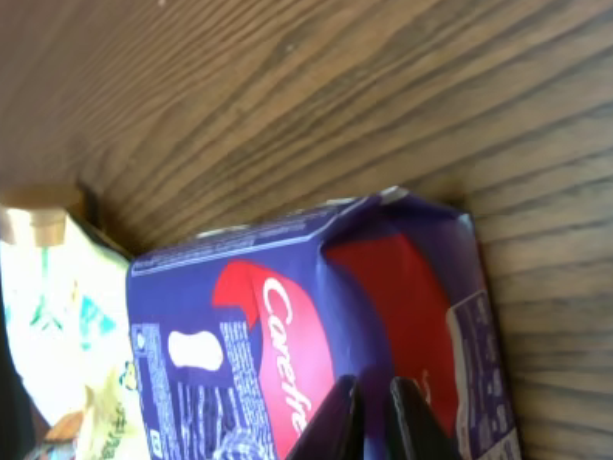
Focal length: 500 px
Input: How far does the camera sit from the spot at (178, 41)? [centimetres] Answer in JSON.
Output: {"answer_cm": 24.2}
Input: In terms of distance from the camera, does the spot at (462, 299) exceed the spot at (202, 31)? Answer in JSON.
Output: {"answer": false}
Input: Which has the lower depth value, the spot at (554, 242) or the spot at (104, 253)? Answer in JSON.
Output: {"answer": "spot at (554, 242)"}
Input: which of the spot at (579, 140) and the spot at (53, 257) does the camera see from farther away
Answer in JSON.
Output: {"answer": "spot at (53, 257)"}
